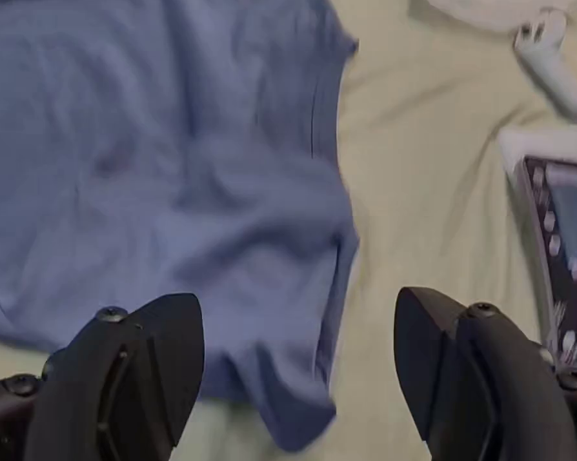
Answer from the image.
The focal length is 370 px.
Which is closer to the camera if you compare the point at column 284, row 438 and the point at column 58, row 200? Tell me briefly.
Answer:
The nearer one is the point at column 284, row 438.
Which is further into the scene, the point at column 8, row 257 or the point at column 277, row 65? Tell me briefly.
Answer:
The point at column 277, row 65 is further away.
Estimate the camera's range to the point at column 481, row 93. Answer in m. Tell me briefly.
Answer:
About 0.287 m from the camera.
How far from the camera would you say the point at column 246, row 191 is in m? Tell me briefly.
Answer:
I'd say 0.230 m.
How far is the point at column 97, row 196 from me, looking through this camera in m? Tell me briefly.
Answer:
Roughly 0.231 m from the viewpoint.
